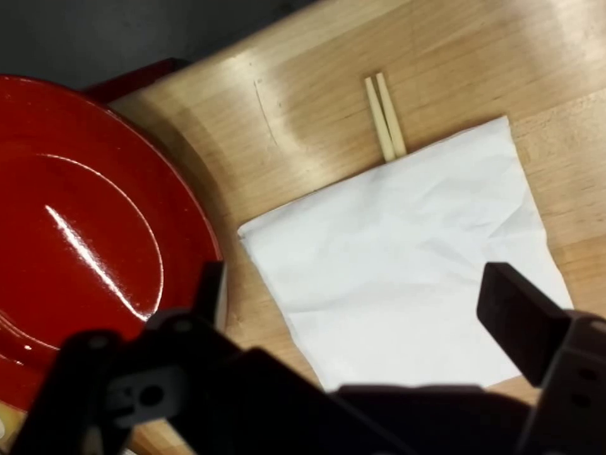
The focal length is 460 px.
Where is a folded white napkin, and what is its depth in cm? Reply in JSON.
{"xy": [401, 253], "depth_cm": 28.2}
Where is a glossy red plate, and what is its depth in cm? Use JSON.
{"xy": [48, 228], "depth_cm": 33.6}
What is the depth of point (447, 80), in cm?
24.6
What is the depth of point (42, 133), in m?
0.301
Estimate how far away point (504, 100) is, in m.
0.244
